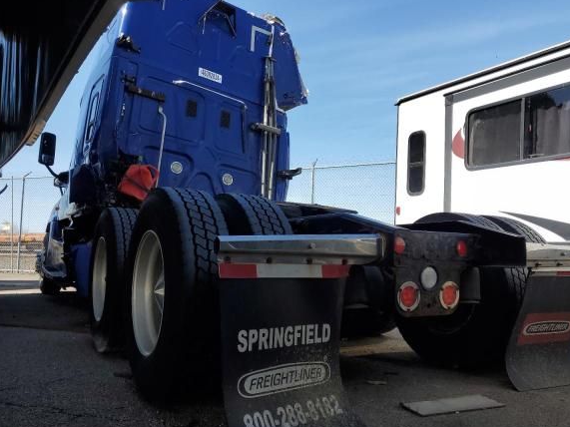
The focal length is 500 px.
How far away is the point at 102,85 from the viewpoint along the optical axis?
199 inches

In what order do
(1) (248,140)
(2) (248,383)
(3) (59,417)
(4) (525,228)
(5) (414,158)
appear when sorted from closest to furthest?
(2) (248,383) < (3) (59,417) < (4) (525,228) < (1) (248,140) < (5) (414,158)

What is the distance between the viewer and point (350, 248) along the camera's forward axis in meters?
2.06

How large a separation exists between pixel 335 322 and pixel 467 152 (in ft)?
16.2

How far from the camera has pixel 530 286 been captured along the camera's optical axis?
275cm

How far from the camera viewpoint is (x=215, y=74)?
18.1 feet

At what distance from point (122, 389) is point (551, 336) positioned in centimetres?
255

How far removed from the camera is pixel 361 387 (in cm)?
299

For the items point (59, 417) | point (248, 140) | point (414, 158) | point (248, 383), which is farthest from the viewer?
point (414, 158)

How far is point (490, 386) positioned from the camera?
3051 millimetres

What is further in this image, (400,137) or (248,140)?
(400,137)

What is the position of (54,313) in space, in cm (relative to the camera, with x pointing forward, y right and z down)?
(592, -278, 121)

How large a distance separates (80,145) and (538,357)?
16.5 feet

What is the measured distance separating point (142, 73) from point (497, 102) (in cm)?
417

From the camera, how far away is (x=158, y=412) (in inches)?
94.1

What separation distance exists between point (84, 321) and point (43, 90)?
2508 millimetres

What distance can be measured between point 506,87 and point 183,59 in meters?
3.80

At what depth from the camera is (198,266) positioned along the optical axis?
7.49ft

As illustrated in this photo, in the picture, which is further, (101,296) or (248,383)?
(101,296)

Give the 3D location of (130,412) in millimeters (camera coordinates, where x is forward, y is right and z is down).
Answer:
(2384, -750, 965)

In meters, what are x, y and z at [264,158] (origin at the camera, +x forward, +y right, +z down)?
(5.77, -0.24, -0.64)

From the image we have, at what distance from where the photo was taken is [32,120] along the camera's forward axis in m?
5.06

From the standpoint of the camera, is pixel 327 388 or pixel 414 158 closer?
pixel 327 388
